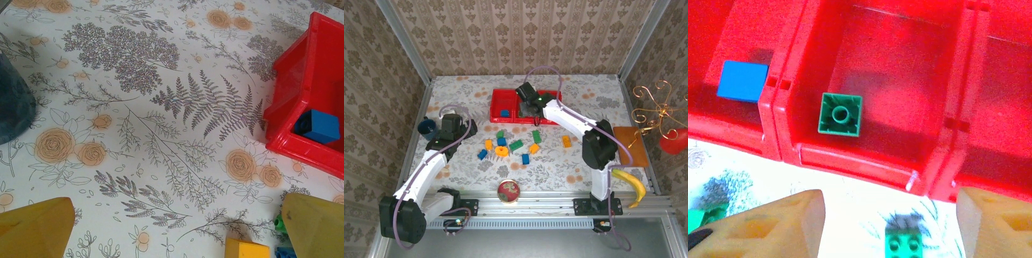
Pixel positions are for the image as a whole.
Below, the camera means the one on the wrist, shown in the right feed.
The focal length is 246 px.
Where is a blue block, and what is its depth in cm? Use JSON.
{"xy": [742, 80], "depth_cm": 20.9}
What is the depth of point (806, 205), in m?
0.08
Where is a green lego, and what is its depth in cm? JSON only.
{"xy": [903, 243], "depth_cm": 20.2}
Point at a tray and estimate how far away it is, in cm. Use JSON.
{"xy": [861, 162], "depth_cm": 18.9}
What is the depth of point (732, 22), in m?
0.25
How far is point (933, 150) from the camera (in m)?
0.16
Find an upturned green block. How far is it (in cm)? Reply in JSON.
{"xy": [840, 114], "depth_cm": 20.3}
